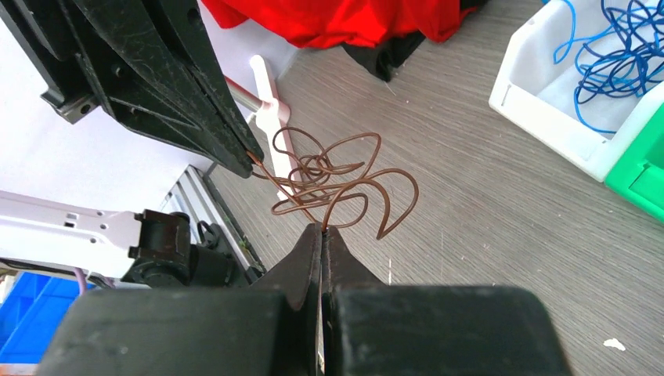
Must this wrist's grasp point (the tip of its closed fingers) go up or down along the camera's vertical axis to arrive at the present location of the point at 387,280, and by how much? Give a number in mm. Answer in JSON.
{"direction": "down", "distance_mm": 73}

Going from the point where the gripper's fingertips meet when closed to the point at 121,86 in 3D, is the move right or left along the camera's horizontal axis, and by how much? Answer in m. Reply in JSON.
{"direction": "left", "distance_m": 0.100}

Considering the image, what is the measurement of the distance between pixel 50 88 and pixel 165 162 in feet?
1.856

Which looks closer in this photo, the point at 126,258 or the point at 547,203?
the point at 547,203

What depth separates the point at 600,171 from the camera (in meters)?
0.243

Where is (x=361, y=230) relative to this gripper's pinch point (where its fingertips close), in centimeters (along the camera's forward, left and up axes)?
(24.2, -4.2, -2.6)

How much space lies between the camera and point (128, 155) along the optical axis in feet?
2.119

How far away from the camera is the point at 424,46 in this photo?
17.61 inches

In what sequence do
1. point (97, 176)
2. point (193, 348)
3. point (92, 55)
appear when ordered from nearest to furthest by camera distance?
point (193, 348) → point (92, 55) → point (97, 176)

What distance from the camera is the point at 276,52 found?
27.21 inches

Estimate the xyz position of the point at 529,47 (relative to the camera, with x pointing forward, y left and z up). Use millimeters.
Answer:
(283, -171, 122)

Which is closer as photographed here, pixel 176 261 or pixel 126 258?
pixel 126 258

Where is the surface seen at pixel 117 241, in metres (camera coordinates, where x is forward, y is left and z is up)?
(0.359, 0.226, -0.053)

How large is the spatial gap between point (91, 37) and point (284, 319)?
15.7cm

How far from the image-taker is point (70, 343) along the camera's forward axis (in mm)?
31

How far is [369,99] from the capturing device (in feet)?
1.541

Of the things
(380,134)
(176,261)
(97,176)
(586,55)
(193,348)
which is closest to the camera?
(193,348)

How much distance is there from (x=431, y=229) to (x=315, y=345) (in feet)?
0.975

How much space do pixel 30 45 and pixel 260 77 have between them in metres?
0.526

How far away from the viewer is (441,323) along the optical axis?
0.032m

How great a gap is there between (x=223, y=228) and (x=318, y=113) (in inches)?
9.43

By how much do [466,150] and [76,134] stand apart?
62.6 cm

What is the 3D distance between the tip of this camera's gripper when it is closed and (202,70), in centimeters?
9.5

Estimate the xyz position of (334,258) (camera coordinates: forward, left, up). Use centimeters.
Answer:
(10.2, -0.2, -2.0)

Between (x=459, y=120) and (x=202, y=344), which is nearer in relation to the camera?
(x=202, y=344)

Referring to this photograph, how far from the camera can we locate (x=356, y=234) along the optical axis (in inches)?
15.50

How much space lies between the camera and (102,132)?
603 mm
